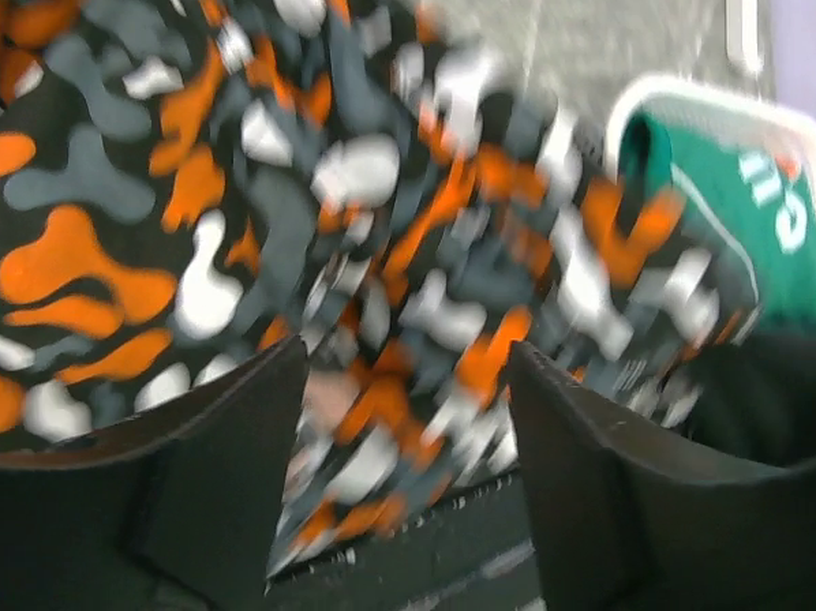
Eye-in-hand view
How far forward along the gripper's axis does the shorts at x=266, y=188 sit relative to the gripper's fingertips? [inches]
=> The gripper's remaining advance to be level with the shorts at x=266, y=188 is 4.6 in.
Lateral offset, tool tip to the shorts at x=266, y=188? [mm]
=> Measured sideways from the fingers, the position of the shorts at x=266, y=188 is 73 mm left.
